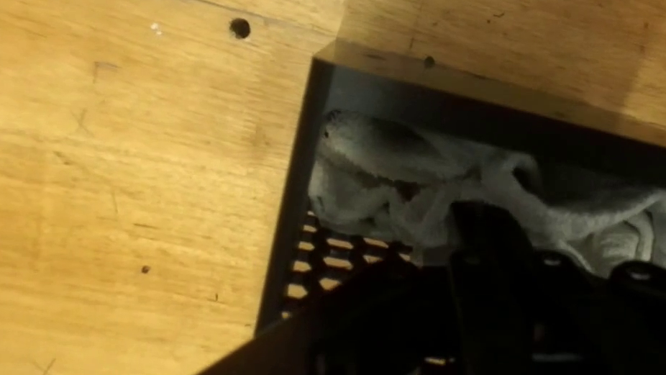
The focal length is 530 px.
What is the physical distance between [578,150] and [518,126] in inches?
0.67

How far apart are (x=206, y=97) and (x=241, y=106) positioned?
0.055 feet

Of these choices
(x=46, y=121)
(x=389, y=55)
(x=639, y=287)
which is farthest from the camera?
(x=46, y=121)

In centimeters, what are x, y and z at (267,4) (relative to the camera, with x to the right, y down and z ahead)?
(-3.0, -8.5, 24.7)

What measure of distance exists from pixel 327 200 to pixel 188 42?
0.108 m

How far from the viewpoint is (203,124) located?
0.870 ft

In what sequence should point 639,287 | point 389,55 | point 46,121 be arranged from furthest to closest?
point 46,121 > point 389,55 > point 639,287

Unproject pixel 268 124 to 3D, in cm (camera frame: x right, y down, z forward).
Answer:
(-3.1, -3.1, 26.4)

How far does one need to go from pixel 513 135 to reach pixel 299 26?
0.148 meters

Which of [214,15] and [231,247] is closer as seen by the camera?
[214,15]

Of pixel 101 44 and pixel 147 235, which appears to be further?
pixel 147 235

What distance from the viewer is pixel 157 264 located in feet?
0.947

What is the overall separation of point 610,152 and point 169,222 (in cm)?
21.9

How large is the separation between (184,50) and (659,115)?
0.777 feet

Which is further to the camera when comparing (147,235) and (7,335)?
(7,335)

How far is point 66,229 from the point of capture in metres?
0.285

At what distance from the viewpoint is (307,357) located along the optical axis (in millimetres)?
95

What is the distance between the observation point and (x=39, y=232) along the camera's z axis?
28.6 cm

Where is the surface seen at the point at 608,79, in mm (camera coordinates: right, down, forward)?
(136, -53, 248)

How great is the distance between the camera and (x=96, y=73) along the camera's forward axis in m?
0.260

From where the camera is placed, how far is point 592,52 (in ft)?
0.802

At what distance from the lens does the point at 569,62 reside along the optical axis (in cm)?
24.6

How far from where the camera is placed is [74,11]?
25.3cm
